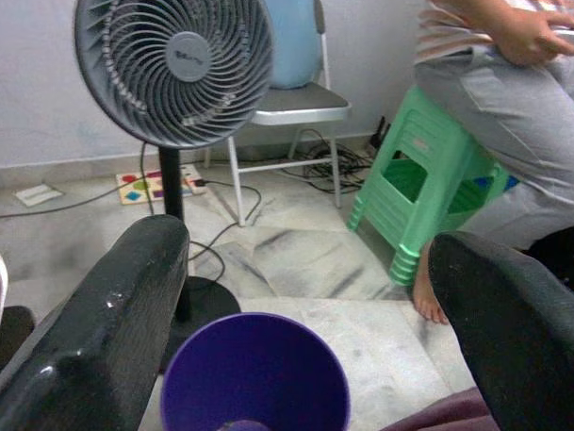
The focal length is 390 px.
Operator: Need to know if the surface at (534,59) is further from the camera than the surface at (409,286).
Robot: No.
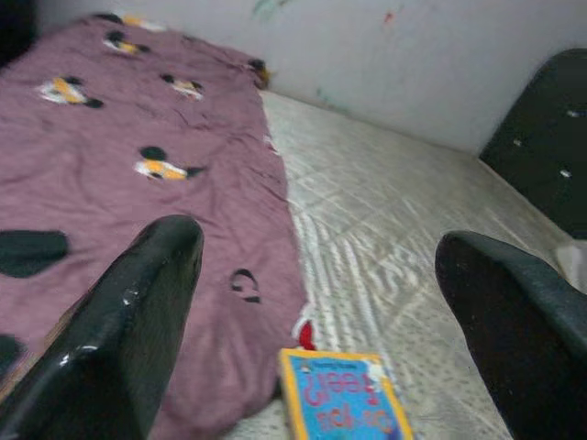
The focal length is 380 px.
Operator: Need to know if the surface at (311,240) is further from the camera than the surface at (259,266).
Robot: Yes.
